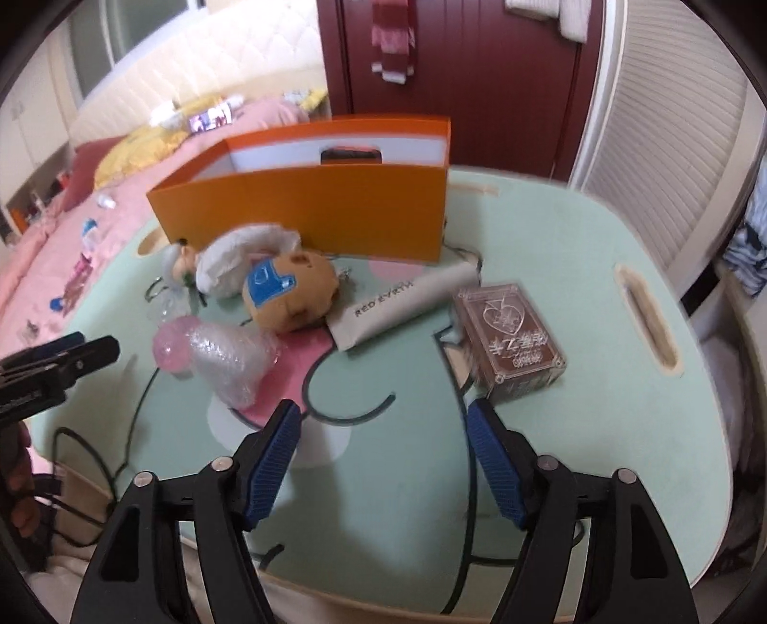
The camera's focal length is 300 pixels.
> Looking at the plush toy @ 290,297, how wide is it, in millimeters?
49 mm or so.
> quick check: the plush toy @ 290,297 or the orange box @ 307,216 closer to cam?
The closer one is the plush toy.
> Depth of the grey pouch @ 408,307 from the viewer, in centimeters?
About 14.8 cm.
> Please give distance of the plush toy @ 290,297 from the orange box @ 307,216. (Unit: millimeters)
Looks like 65 mm.
